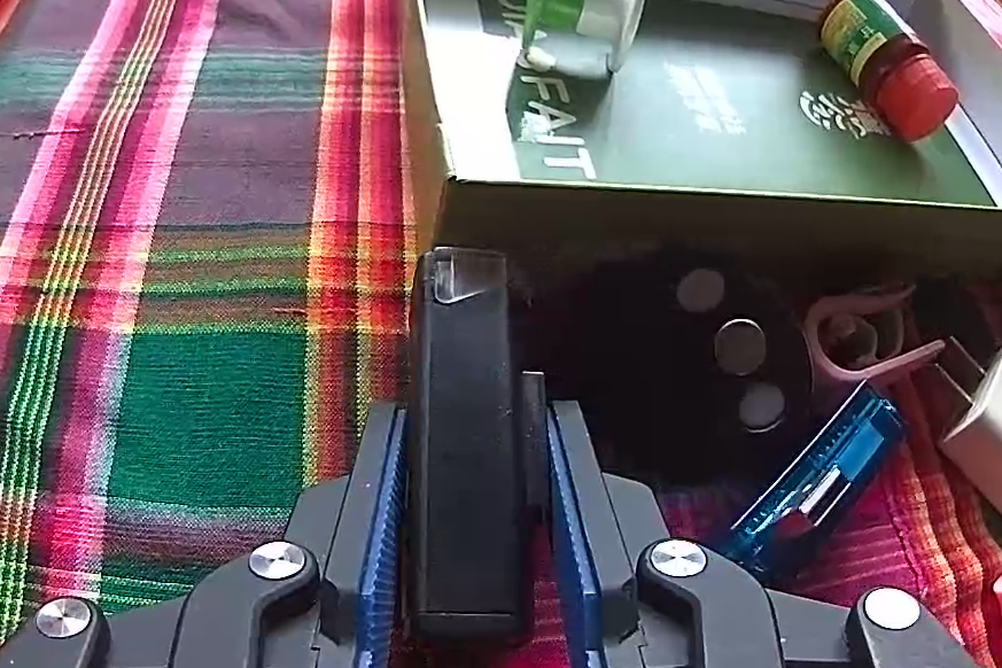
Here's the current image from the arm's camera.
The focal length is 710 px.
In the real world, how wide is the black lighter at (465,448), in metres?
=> 0.018 metres
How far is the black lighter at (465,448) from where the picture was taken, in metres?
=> 0.107 metres
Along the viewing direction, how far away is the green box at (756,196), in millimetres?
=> 135 millimetres
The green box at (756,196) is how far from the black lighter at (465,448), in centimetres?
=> 7.7 centimetres
